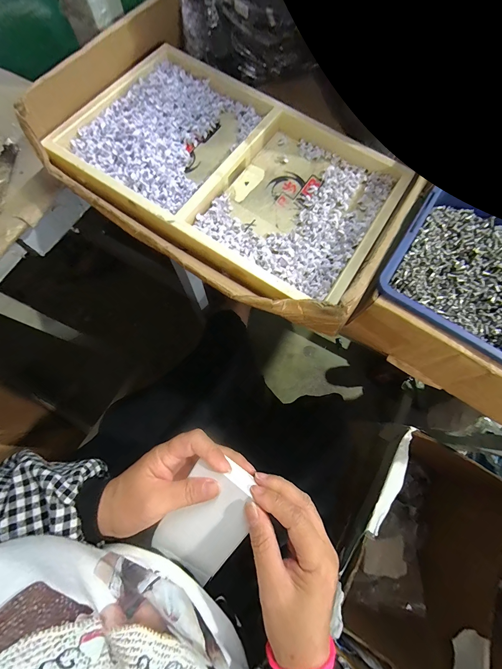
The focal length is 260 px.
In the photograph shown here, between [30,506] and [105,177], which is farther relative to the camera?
[105,177]

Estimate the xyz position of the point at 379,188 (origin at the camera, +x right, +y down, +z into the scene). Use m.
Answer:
(0.137, -0.156, 0.281)

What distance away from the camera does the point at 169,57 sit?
0.305 m

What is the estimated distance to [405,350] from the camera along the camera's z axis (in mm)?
228

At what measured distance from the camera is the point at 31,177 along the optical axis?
0.290 m

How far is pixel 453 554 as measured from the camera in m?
0.604

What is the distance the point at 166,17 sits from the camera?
0.301 m

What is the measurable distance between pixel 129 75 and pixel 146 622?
0.483m

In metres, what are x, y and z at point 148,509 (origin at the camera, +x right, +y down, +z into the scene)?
(-0.081, 0.139, 0.210)

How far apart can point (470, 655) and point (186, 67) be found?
3.427ft

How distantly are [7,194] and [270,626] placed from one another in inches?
18.04

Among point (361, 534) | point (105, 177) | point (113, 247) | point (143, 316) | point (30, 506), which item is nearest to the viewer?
point (30, 506)

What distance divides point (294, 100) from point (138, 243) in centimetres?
98.2

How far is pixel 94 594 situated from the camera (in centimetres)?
15.9

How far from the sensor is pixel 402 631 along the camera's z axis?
55.4 cm

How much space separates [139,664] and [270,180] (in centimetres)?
38.3

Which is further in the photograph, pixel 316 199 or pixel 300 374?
pixel 300 374

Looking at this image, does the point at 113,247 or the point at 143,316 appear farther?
the point at 143,316

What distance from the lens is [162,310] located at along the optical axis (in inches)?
50.48

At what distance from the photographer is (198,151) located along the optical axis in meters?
0.291

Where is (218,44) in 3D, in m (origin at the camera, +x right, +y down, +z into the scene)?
(-0.037, -0.332, 0.303)

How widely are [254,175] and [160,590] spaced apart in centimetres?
38.3

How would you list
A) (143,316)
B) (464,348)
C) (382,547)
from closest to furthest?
(464,348) → (382,547) → (143,316)
